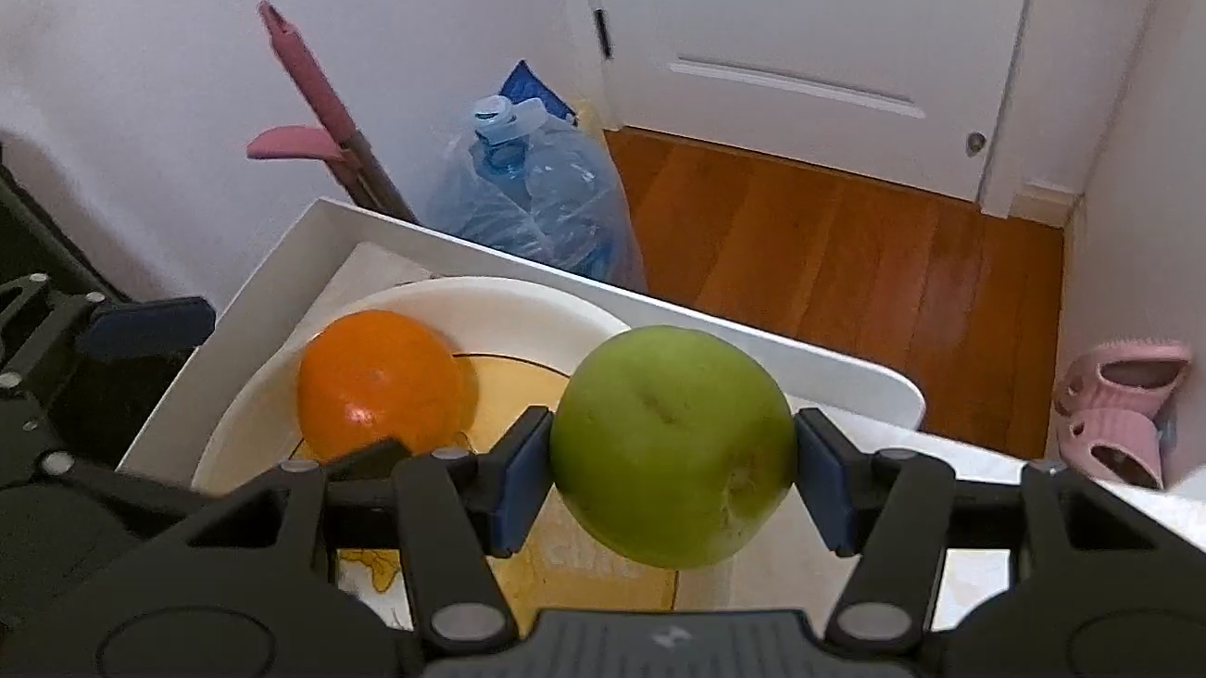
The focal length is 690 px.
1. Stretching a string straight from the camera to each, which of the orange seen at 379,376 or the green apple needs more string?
the orange
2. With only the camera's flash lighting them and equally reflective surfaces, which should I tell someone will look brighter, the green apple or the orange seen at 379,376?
the green apple
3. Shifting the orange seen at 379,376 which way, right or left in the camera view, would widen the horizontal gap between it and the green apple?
left
